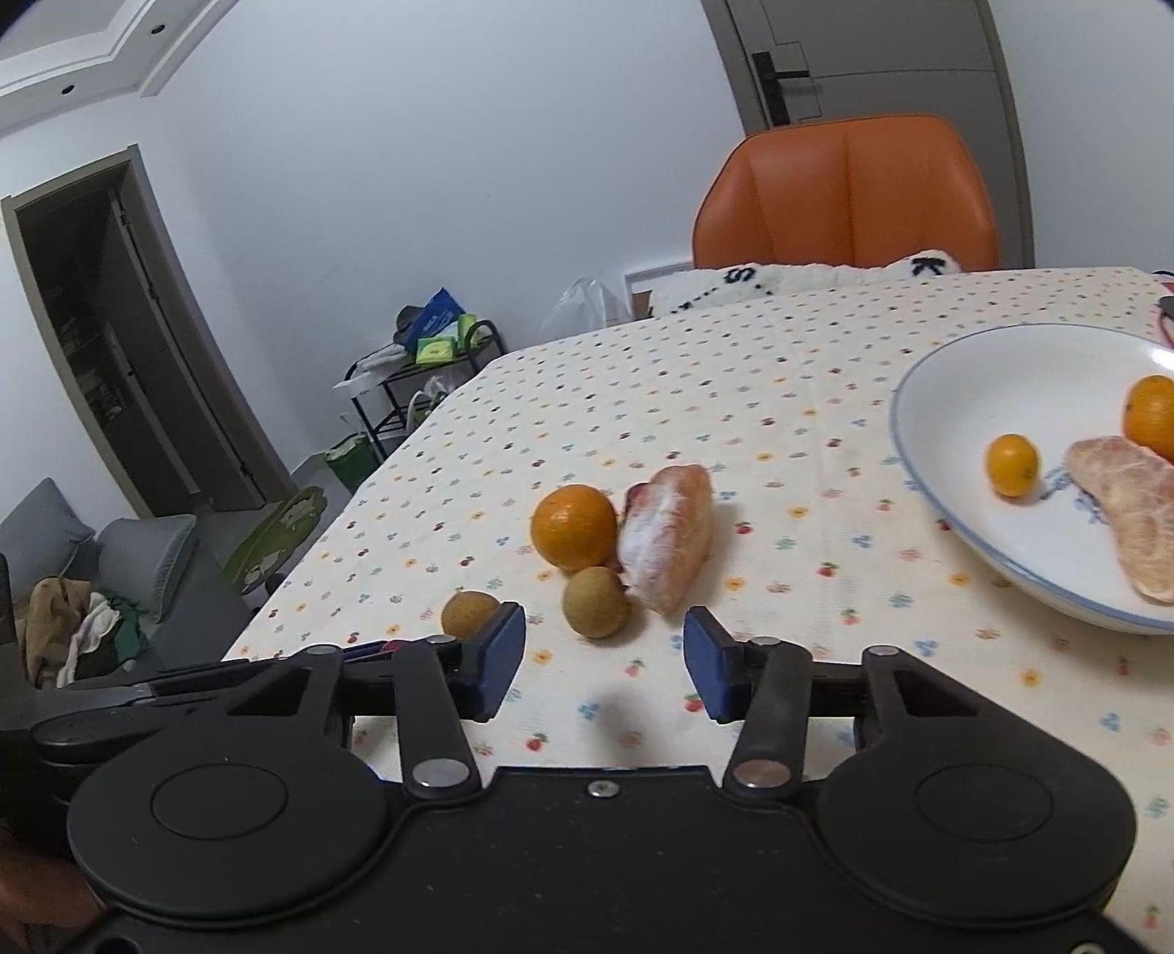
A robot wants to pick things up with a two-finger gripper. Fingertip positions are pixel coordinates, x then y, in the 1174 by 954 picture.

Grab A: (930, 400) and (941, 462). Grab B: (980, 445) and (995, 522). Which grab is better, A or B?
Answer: B

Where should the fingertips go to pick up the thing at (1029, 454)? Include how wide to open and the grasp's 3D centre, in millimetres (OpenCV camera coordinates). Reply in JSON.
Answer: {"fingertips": [[955, 481], [1061, 487]], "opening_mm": 51, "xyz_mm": [168, 0, 182]}

